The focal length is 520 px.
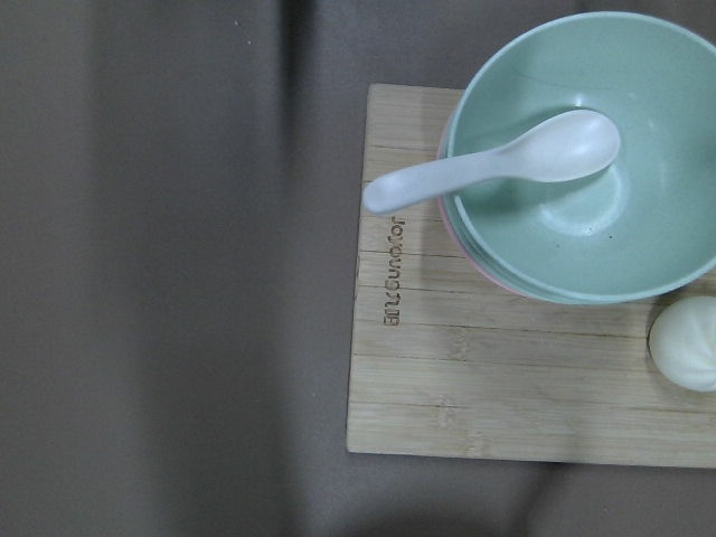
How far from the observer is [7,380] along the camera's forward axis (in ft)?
1.114

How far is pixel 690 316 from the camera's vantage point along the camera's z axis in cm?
32.2

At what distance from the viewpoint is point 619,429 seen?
34.5 centimetres

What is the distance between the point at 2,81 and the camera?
1.111ft

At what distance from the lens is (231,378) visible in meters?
0.343

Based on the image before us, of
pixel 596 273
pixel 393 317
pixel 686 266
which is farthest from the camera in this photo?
pixel 393 317

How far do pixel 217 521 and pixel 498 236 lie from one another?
0.853 feet

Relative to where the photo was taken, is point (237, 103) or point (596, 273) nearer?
point (596, 273)

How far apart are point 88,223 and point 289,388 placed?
17.1cm

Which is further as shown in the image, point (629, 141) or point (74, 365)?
point (74, 365)

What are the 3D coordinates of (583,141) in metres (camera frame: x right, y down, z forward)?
(0.119, -0.067, 0.275)

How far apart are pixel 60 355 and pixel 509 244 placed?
0.958 ft

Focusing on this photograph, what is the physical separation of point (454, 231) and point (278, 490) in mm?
212

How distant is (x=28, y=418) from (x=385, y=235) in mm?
264

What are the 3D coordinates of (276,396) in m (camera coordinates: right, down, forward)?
(-0.055, 0.086, 0.344)

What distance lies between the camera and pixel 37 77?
0.339 m

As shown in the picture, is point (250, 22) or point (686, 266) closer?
point (686, 266)

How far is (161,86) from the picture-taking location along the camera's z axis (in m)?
0.341

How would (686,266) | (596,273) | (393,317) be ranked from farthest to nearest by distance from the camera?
(393,317) → (596,273) → (686,266)

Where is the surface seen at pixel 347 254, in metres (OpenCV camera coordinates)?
(-0.008, -0.008, 0.344)

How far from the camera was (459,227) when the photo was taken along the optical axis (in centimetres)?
25.3

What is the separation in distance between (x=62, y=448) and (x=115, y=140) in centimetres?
20.6

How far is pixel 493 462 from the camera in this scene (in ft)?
1.141
